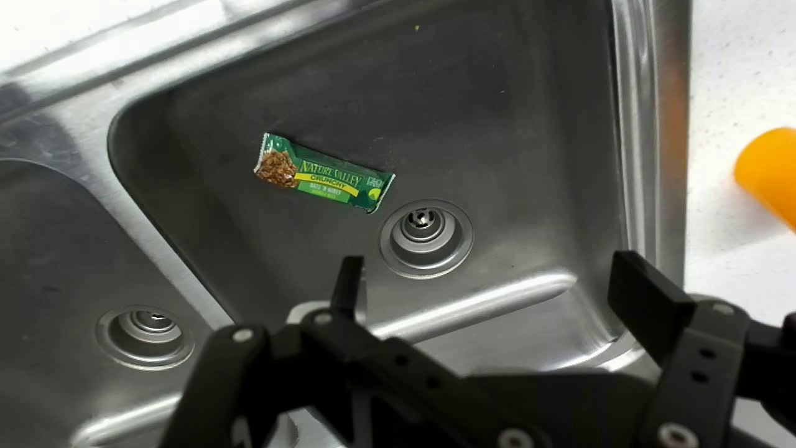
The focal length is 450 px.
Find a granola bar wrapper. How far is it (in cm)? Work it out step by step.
Location: (324, 175)
Edges: (259, 154), (384, 196)
Size in pixels = sqrt((384 - 259)^2 + (196 - 154)^2) = 132 px
Real size: about 13.0 cm
Depth = focal length * real size / size in pixels = 450 * 13.0 / 132 = 44.3 cm
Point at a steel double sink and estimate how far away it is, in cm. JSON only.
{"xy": [158, 249], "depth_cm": 35.6}
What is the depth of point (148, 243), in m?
0.352
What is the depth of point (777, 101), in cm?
34.7
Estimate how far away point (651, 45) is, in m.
0.309
